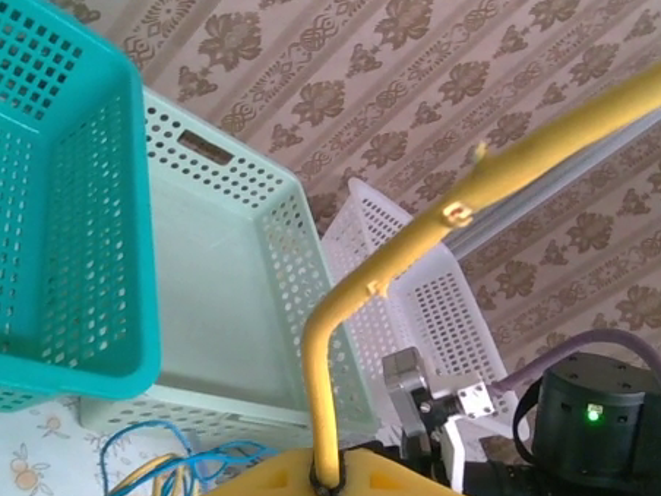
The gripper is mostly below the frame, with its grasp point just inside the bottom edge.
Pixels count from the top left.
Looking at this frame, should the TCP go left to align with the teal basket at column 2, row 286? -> Yes.
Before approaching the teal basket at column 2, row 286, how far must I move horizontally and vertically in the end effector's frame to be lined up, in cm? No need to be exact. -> 23 to the left, then 11 down
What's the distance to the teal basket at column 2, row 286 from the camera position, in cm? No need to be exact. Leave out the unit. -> 41
